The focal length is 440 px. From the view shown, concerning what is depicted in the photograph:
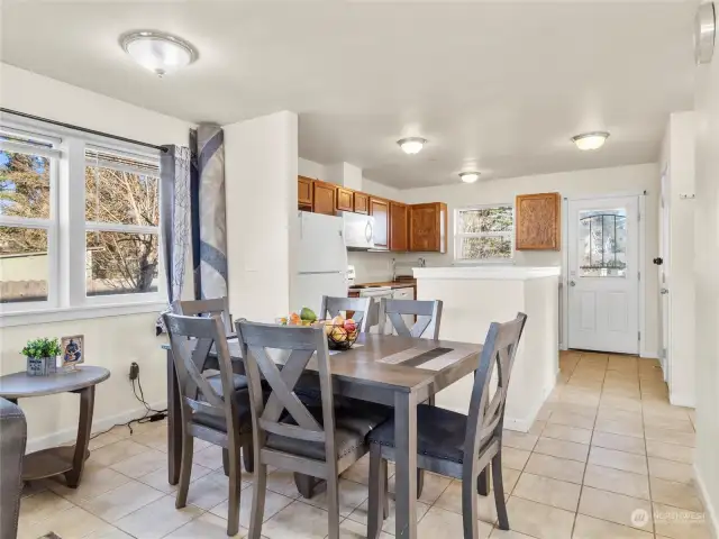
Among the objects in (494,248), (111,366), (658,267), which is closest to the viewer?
(111,366)

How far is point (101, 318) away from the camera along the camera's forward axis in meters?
3.13

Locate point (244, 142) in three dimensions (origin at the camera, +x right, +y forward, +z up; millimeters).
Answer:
(-967, 3721, 1071)

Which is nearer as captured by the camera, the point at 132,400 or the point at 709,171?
the point at 709,171

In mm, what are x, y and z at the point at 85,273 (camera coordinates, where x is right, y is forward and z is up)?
(-1924, 3115, -28)

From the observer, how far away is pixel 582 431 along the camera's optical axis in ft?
10.0

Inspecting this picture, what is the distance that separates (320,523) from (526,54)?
8.93 ft

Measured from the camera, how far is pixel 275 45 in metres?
2.47

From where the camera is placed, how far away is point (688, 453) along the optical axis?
268cm

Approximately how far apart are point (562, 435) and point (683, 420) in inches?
40.5

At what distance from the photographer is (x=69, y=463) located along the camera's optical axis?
7.72 feet

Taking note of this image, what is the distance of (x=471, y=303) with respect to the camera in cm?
322

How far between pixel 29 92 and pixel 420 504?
3301mm

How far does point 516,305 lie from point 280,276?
70.3 inches

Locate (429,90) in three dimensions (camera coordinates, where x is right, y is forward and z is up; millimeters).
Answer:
(492, 3105, 1256)

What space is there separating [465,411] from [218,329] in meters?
2.09

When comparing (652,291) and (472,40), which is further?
(652,291)

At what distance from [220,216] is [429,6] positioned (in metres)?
2.33

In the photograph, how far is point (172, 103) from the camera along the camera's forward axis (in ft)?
10.8

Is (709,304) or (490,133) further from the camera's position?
(490,133)

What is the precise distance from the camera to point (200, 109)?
11.3 feet

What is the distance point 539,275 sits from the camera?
3.37 m

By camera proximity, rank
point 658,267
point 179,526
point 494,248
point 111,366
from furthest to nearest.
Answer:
point 494,248 → point 658,267 → point 111,366 → point 179,526
